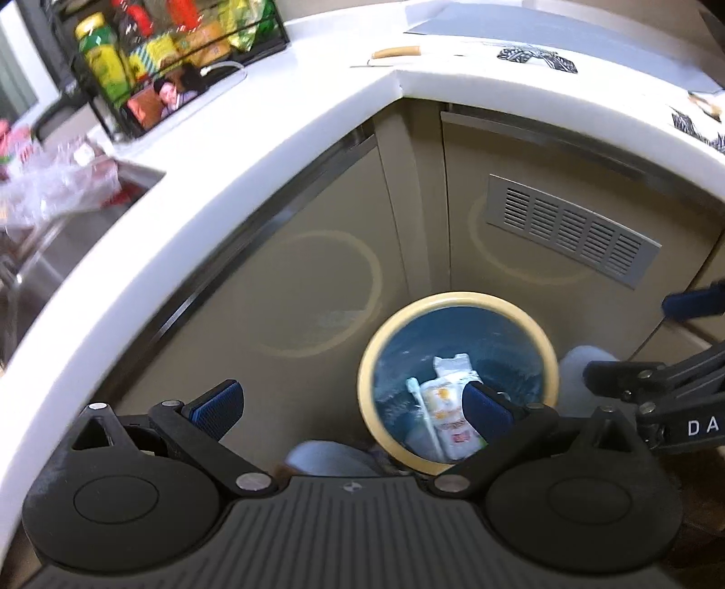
- line length point (322, 46) to point (287, 394) (metres): 0.610
- camera distance point (303, 289) minus point (348, 551) (metres): 0.325
- estimated depth of point (322, 46) (metres): 0.506
- depth at point (248, 23) (metres): 0.503
- point (624, 338) z-depth (metres): 0.405
